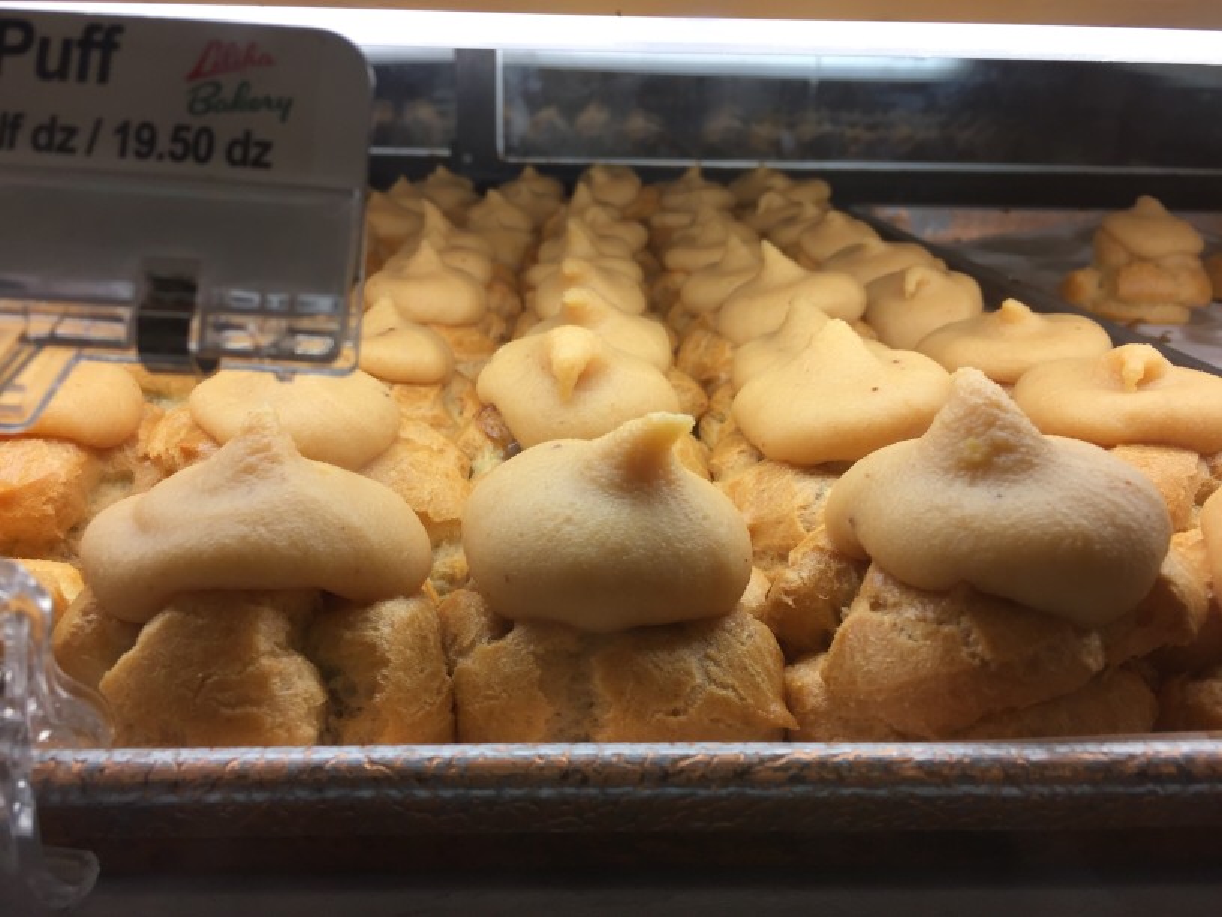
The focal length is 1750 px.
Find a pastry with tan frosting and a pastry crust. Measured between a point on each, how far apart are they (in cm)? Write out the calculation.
Pastry with tan frosting: at (996, 586), depth ≈ 29.8 cm
Pastry crust: at (625, 684), depth ≈ 31.0 cm
Gap across the image ≈ 6.6 cm
Depth gap = 31.0 − 29.8 = 1.2 cm
Distance = √(gap across the image² + depth gap²) = √(6.6² + 1.2²) = 6.7 cm
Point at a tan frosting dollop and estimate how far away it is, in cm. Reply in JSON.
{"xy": [255, 531], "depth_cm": 29.6}
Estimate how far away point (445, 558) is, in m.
0.378
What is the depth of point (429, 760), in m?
0.282
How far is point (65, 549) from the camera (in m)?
0.369
